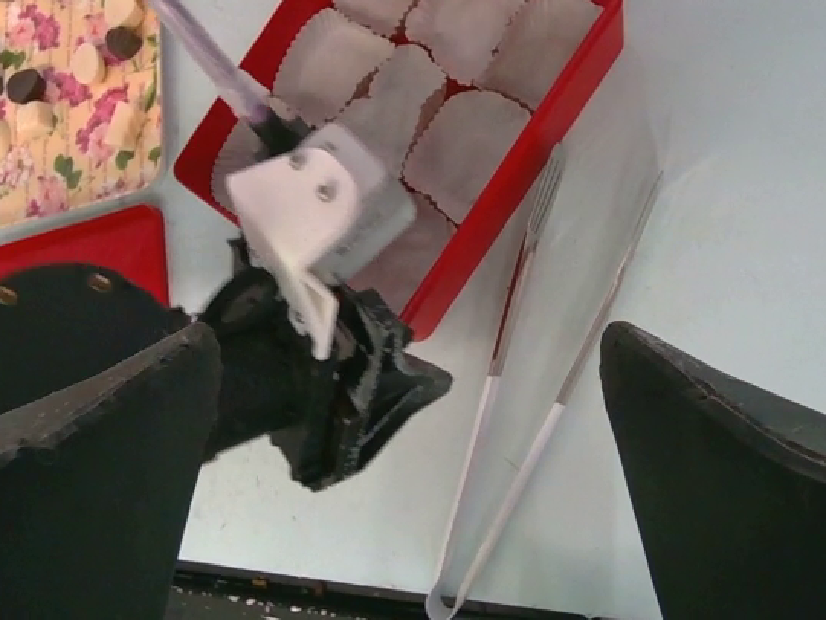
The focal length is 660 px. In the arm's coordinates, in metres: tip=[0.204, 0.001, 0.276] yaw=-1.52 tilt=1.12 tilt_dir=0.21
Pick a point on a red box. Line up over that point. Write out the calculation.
Red box: at (487, 219)
Going straight down, the gripper lands at: (556, 370)
Offset right in the image: about -0.031 m
Offset up in the image: about 0.090 m
Image right, in the arm's axes = (cos(yaw), sin(yaw)) = (cos(-1.52), sin(-1.52)) = (0.051, -0.999)
Image up, in the arm's axes = (-sin(yaw), cos(yaw)) = (0.999, 0.051)
Move = offset right * image right + offset up * image up = -0.031 * (0.051, -0.999) + 0.090 * (0.999, 0.051) = (0.088, 0.036) m
Target = tip + move = (0.204, 0.001) + (0.088, 0.036) = (0.292, 0.037) m
Distance to move = sqrt(0.088^2 + 0.036^2) = 0.095 m
Already lined up (within 0.02 m)? 0.095 >= 0.02, so no
